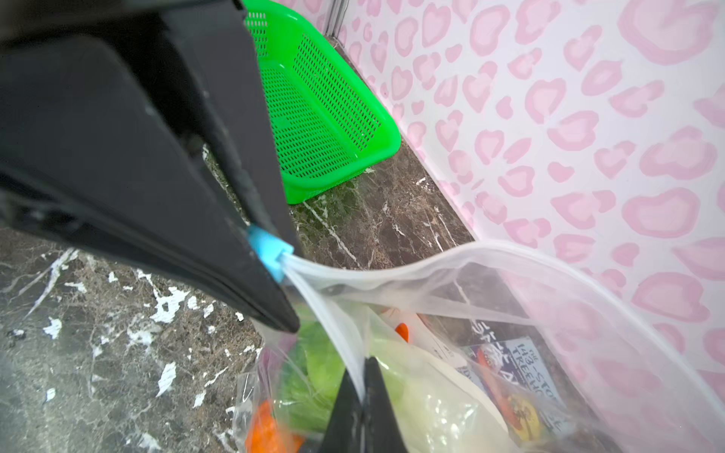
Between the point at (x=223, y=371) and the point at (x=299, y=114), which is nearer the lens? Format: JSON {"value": "point at (x=223, y=371)"}
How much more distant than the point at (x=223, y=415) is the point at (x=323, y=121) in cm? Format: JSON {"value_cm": 26.7}
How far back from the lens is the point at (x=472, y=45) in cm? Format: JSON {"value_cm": 49.2}
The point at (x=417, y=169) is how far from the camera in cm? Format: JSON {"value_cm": 59.0}
